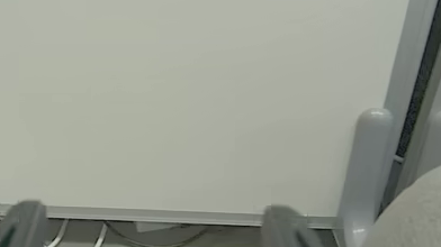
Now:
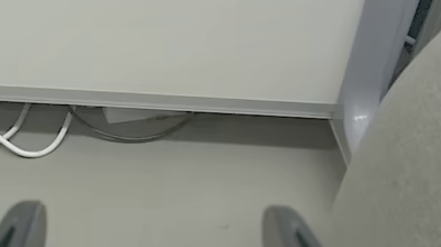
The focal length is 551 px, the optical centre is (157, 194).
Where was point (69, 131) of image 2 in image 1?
[104, 242]
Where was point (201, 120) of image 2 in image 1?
[220, 228]
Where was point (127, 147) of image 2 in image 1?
out of view
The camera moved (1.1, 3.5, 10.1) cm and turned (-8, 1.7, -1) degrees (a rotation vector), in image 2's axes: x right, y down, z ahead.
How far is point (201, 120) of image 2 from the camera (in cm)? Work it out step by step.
In image 1: (220, 228)
Lens distortion: small
Without the rotation = (220, 228) rotated by (8, -1.7, 1) degrees = (204, 152)
Shift in y = 152 - 120 = 32 px
Pixels from centre = 152 - 194 = -42 px
Depth = (focal length * move down - pixels from centre * move ahead) / shift = (551 * 3.5 - (-42) * 10.1) / 32 = (1928.5 - (-424.2)) / 32 = 2352.7 / 32 = 73.5 cm
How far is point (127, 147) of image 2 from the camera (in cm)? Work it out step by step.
In image 1: out of view, so can't triangulate
Depth by eye ≈ 69.3 cm
